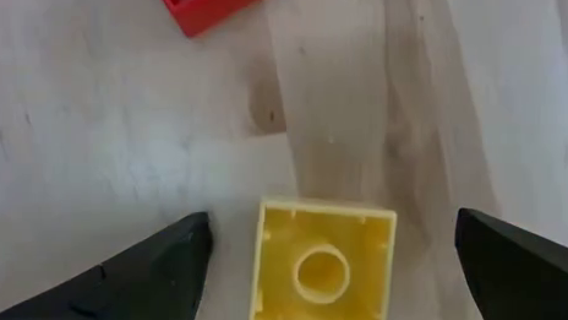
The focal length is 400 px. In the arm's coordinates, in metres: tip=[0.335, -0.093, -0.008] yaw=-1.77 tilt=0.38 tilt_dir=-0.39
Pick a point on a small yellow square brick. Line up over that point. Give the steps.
Small yellow square brick: at (321, 275)
Spot straight below the gripper: (341, 233)
Gap right in the picture ≈ -0.006 m
Gap up in the picture ≈ -0.008 m
Picture right, in the arm's axes = (cos(yaw), sin(yaw)) = (cos(-1.77), sin(-1.77)) = (-0.198, -0.980)
Picture up, in the arm's axes = (-sin(yaw), cos(yaw)) = (0.980, -0.198)
Move = gap right * picture right + gap up * picture up = -0.006 * (-0.198, -0.980) + (-0.008) * (0.980, -0.198) = (-0.007, 0.007) m
Target = tip + move = (0.335, -0.093) + (-0.007, 0.007) = (0.328, -0.086) m
Distance to move = sqrt((-0.007)^2 + 0.007^2) = 0.010 m
Lined up already (within 0.02 m)? 0.010 < 0.02, so yes
